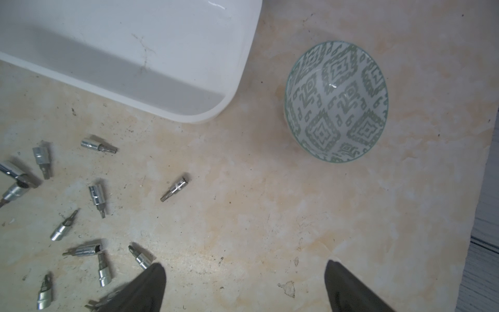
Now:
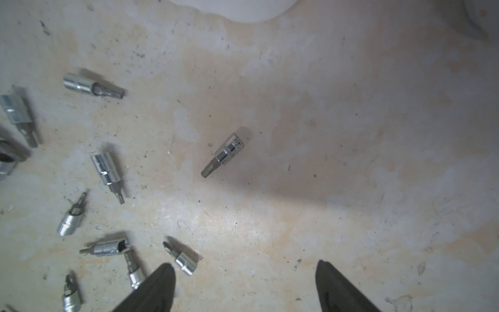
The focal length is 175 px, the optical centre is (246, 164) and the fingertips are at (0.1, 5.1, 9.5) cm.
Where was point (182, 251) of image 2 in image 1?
[142, 252]
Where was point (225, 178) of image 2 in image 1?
[176, 203]
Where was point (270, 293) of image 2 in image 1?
[203, 284]
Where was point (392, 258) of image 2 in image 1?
[278, 255]
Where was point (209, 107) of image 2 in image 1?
[169, 161]
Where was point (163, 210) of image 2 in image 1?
[131, 223]
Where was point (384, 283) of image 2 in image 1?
[276, 272]
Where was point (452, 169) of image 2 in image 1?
[304, 201]
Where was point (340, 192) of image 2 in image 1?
[245, 212]
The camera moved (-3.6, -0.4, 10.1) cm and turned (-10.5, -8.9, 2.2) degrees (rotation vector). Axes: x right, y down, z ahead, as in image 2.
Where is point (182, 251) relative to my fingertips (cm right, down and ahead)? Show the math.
In image 1: (142, 252)
Lens distortion: small
With the camera's turn undone = (142, 252) rotated by (10.5, 8.9, -2.2) degrees = (184, 213)
Shift in y = 213 - 251 = -38 px
Pixels from centre = 213 - 164 = 49 px
Depth = (focal length * move down - pixels from centre * move ahead) / shift = (175 * (-0.4) - 49 * 10.1) / (-38) = (-70 - 494.9) / (-38) = -564.9 / (-38) = 14.9 cm
Right of the camera: about -5.4 cm
Down from the camera: about 6.9 cm
From the fingertips = (right, down, depth) - fingertips = (-5.4, 6.9, 14.9) - (0.1, 5.1, 9.5) = (-5.5, 1.8, 5.4) cm
Is that point where the fingertips would close? no
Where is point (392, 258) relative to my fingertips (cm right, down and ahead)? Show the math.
In image 1: (278, 255)
Lens distortion: small
With the camera's turn undone = (278, 255) rotated by (10.5, 8.9, -2.2) degrees = (307, 218)
Shift in x = 307 - 392 = -85 px
Pixels from centre = 307 - 246 = 61 px
Depth = (focal length * move right - pixels from centre * move ahead) / shift = (175 * (-3.6) - 61 * 10.1) / (-85) = (-630 - 616.1) / (-85) = -1246.1 / (-85) = 14.7 cm
Right of the camera: about 12.3 cm
Down from the camera: about 7.3 cm
From the fingertips = (right, down, depth) - fingertips = (12.3, 7.3, 14.7) - (0.1, 5.1, 9.5) = (12.2, 2.2, 5.2) cm
Is that point where the fingertips would close? no
